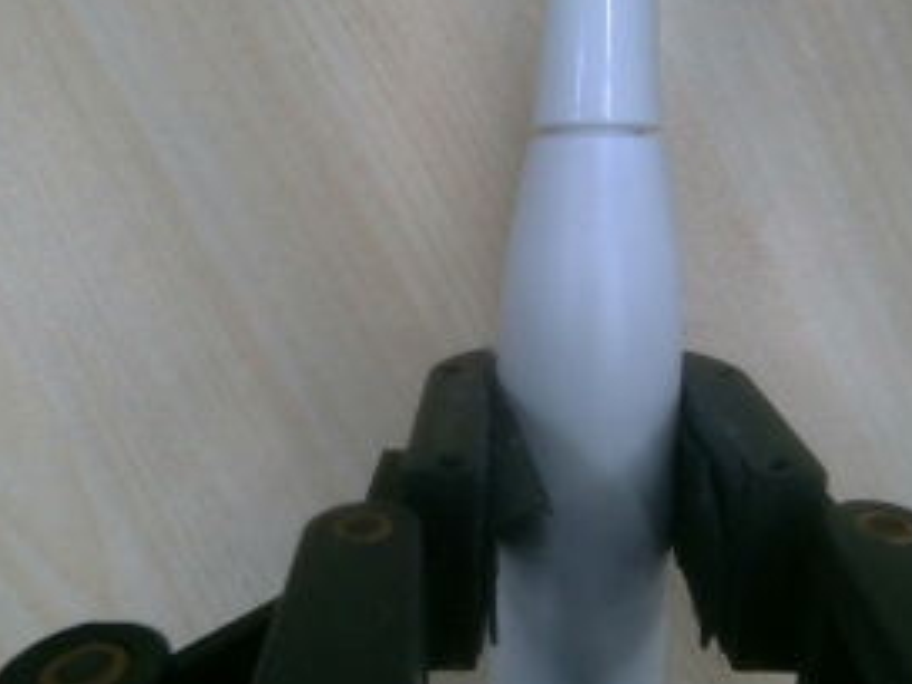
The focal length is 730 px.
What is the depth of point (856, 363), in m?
0.129
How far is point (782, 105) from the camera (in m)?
0.122
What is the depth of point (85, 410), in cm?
12.8
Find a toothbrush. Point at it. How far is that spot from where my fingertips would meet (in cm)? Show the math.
Where the fingertips would meet: pixel (568, 414), depth ~ 11.2 cm
Toothbrush: pixel (588, 330), depth ~ 8.5 cm
Forward = object depth - fingertip depth = 8.5 - 11.2 = -2.7 cm
Right of the fingertips ~ 0.0 cm
Down from the fingertips ~ -1.2 cm
Straight-line distance = sqrt(forward**2 + right**2 + down**2) = sqrt((-2.7)**2 + 0.0**2 + (-1.2)**2) = 3.0 cm
